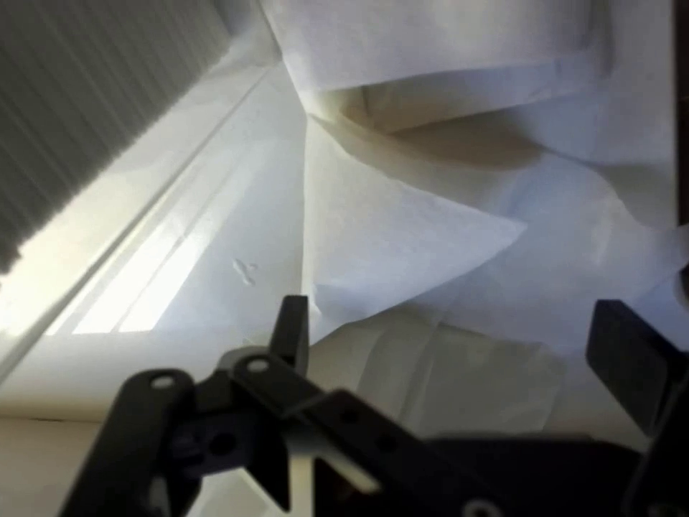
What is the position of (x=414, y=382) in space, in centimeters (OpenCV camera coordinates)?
(2.9, 5.2, 21.9)

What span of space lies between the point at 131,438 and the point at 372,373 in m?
0.135

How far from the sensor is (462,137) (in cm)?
16.4

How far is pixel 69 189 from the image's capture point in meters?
0.117

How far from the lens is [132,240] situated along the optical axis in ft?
0.862

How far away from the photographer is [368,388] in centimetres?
21.5

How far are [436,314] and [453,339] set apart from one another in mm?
14

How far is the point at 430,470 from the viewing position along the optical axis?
7.6cm

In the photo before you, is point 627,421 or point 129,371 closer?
point 627,421

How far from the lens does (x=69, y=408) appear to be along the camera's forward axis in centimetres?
44.1

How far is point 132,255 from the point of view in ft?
0.890

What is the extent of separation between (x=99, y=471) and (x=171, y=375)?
26 mm

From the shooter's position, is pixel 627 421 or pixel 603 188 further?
pixel 627 421

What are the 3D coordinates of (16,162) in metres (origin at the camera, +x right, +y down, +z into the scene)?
(-0.064, -0.019, 0.104)

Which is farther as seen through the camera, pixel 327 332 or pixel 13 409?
pixel 13 409

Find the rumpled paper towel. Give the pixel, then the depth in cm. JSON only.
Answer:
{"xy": [399, 240], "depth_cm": 17.0}

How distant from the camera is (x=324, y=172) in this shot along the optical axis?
0.177 m

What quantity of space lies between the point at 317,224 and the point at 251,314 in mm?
110
